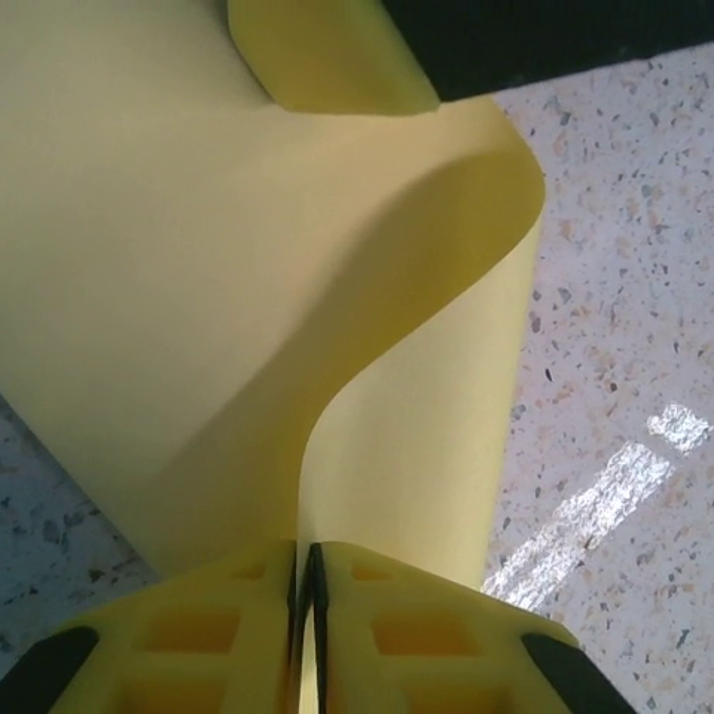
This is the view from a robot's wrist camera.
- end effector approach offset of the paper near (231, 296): 0.021 m.
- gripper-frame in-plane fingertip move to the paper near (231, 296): 0.013 m to the left, then 0.039 m up.
